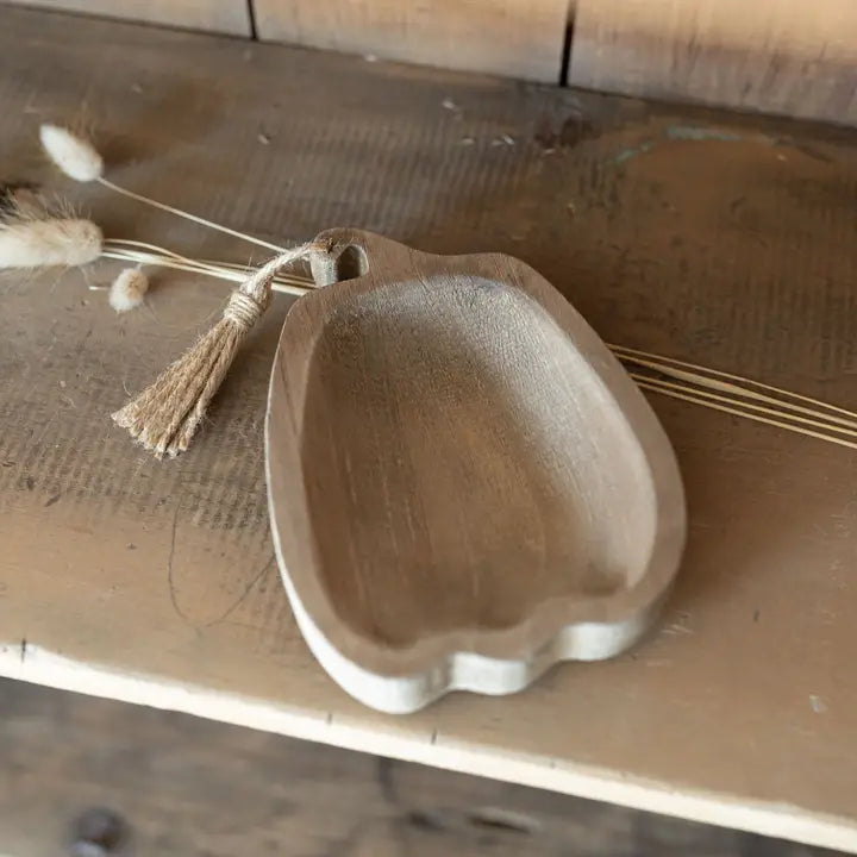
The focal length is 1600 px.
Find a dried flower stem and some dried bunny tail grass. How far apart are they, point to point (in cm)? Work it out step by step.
Dried flower stem: pixel (186, 214), depth ≈ 62.0 cm
Dried bunny tail grass: pixel (92, 169), depth ≈ 62.5 cm
Offset across the image ≈ 4.2 cm
Depth offset = 62.5 - 62.0 = 0.5 cm
Straight-line distance = √(offset across the image² + depth offset²) = √(4.2² + 0.5²) = 4.2 cm
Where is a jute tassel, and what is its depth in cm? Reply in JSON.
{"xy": [201, 367], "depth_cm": 56.3}
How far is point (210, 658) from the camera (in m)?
0.519
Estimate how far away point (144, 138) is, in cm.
64.5
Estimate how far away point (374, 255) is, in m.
0.552
